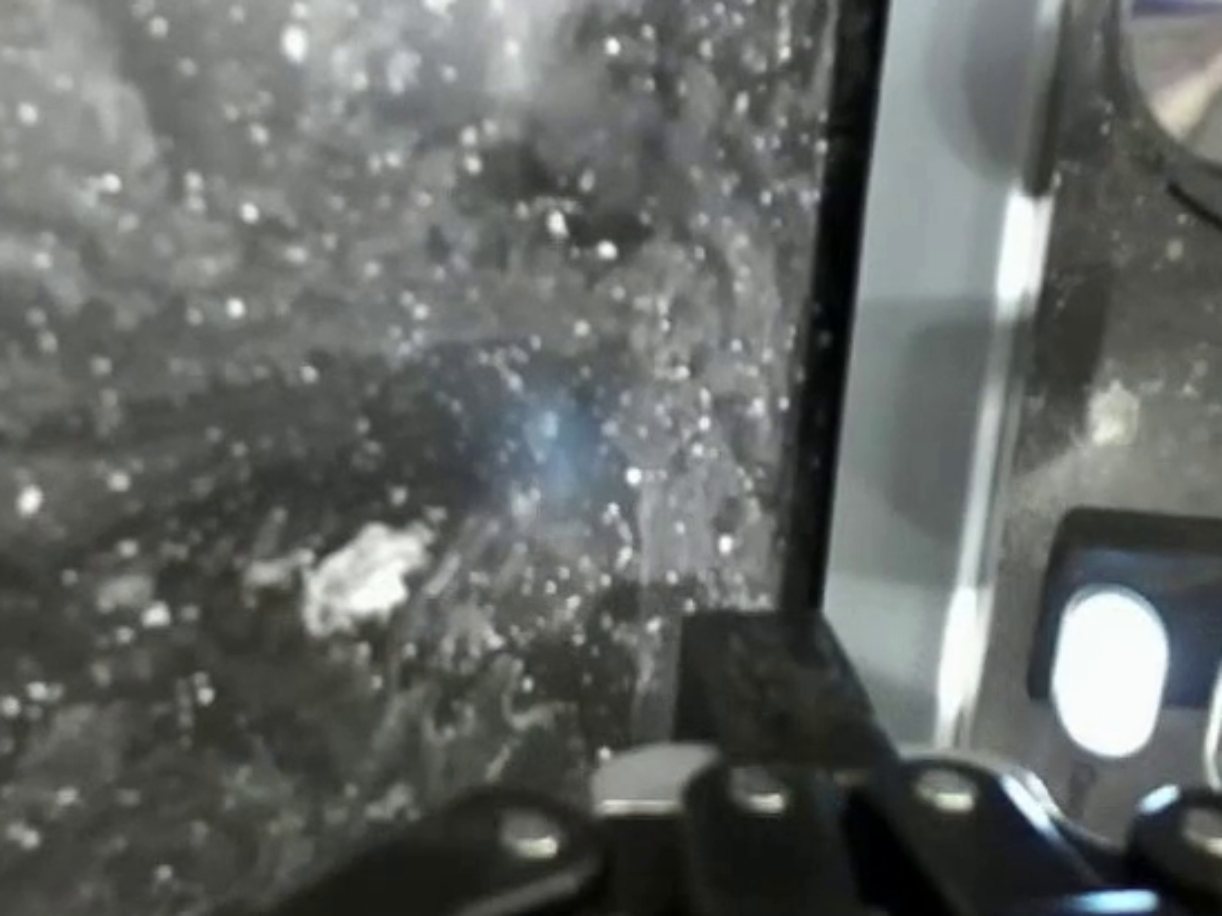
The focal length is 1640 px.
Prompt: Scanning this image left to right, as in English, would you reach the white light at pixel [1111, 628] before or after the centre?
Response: after

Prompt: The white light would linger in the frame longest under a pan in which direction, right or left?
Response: right

